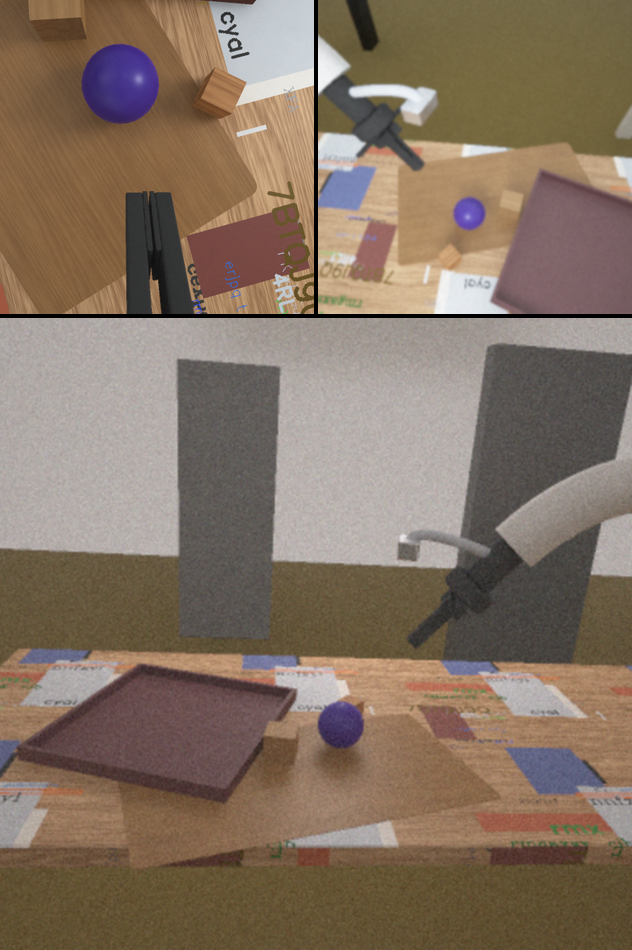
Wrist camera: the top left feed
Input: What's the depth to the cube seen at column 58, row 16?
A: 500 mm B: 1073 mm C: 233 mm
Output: C
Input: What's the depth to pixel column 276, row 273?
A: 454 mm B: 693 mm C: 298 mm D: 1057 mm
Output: C
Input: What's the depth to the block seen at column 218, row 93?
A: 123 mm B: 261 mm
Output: B
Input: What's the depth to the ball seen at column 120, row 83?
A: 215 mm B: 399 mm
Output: A
